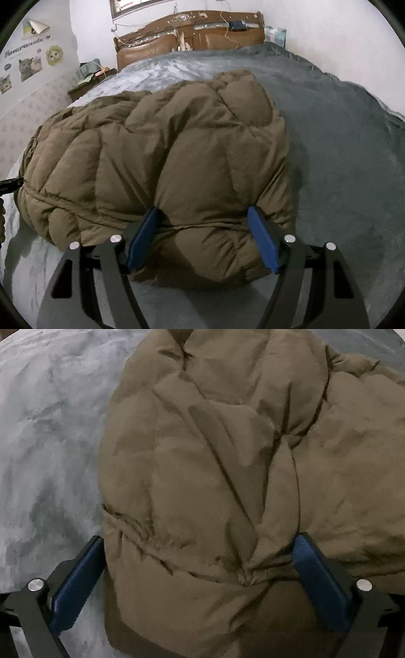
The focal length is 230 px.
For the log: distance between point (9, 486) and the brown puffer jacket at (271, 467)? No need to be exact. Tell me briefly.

A straight line from point (9, 486) to the brown puffer jacket at (271, 467) would be 20cm long.

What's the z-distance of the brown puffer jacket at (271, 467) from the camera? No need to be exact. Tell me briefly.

Seen from the camera, the brown puffer jacket at (271, 467) lies at a depth of 12cm.

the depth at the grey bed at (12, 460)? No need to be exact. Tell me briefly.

The grey bed at (12, 460) lies at roughly 15cm from the camera.

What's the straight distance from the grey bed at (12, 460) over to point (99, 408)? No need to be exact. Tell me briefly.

Taking depth into account, the grey bed at (12, 460) and point (99, 408) are 10cm apart.

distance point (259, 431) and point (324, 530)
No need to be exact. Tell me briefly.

The direct distance between point (259, 431) and point (324, 530) works out to 6cm.

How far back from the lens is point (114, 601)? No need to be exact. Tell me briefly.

The distance between the lens and point (114, 601) is 10cm.

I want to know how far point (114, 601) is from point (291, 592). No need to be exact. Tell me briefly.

A straight line from point (114, 601) to point (291, 592) would be 9cm long.

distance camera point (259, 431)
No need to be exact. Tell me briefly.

The z-distance from the camera to point (259, 431) is 12cm.

